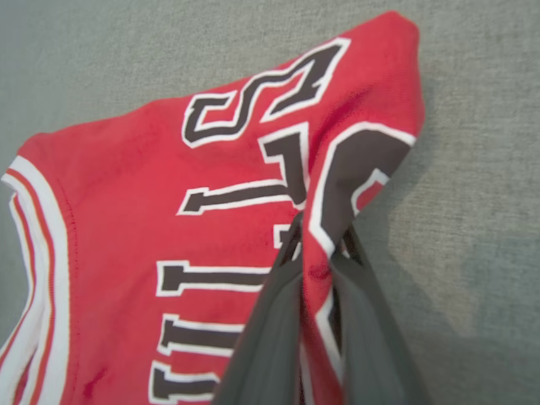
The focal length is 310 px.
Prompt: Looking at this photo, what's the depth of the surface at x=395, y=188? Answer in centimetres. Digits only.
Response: 10.3

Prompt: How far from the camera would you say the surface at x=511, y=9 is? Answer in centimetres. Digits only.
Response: 9.0

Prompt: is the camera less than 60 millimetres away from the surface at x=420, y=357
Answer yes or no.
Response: no

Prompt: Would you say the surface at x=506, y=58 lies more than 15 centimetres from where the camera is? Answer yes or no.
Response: no

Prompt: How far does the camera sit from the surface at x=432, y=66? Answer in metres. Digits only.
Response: 0.101

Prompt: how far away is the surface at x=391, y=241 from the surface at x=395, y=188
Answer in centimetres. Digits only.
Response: 1.8

